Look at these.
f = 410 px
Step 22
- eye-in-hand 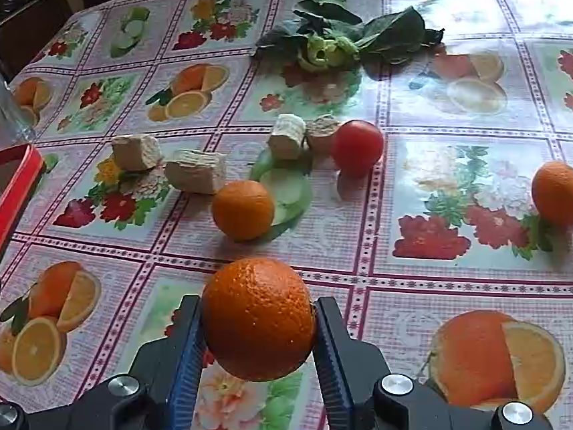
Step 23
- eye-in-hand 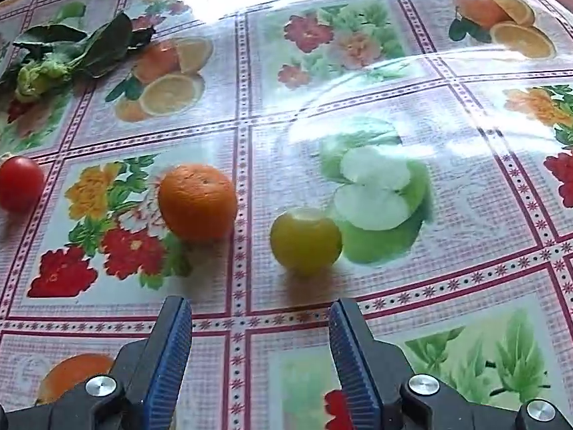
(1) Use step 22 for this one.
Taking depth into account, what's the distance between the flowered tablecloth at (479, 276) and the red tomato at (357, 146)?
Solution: They're about 4.0 inches apart.
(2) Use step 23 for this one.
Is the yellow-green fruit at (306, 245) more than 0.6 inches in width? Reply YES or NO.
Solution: YES.
